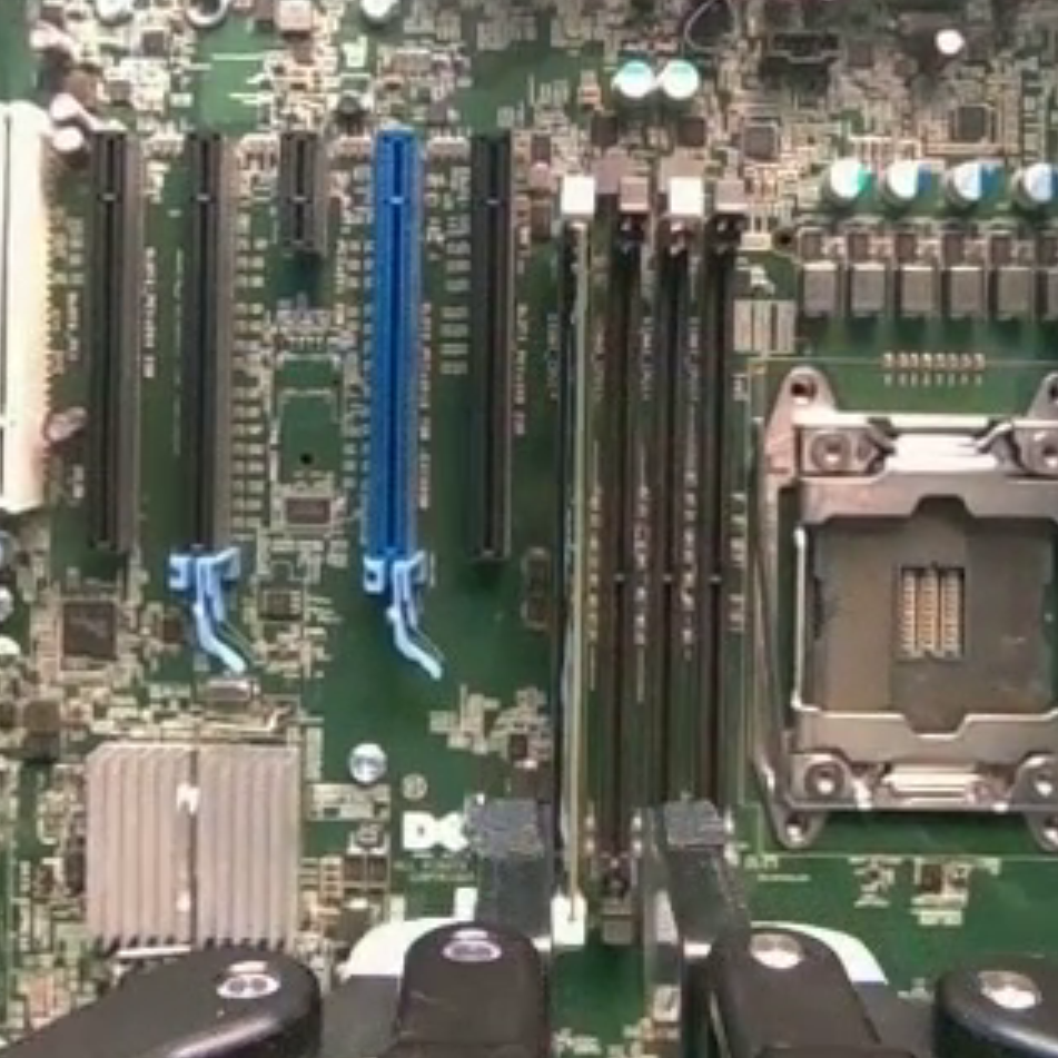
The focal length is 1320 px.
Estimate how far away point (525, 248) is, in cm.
28.7
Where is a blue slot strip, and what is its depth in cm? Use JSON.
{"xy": [398, 572], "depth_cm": 27.2}
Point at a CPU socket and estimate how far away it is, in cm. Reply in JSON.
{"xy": [932, 549], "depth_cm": 28.2}
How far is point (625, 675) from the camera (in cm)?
28.3
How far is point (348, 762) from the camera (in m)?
0.29
